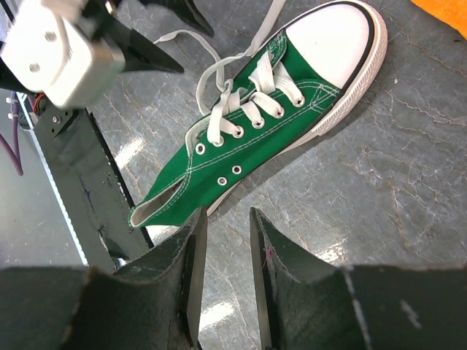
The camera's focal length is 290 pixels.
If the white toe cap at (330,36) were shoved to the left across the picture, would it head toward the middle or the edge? the middle
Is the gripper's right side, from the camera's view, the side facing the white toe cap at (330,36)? yes
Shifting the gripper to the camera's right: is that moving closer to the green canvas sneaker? yes
